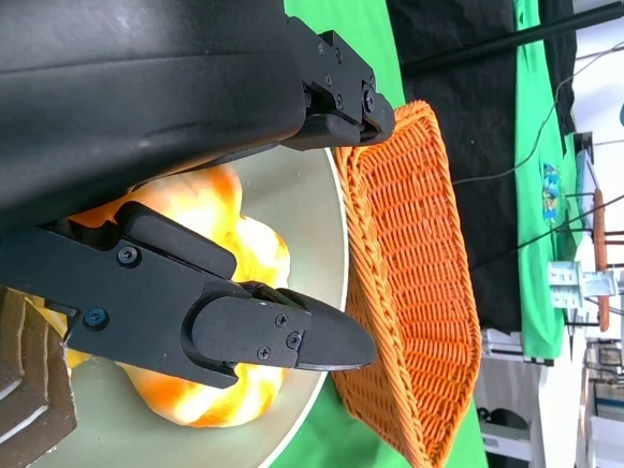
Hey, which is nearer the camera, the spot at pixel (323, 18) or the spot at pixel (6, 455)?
the spot at pixel (6, 455)
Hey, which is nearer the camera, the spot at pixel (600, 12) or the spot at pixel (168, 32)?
the spot at pixel (168, 32)
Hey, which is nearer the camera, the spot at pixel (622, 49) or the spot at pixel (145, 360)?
the spot at pixel (145, 360)
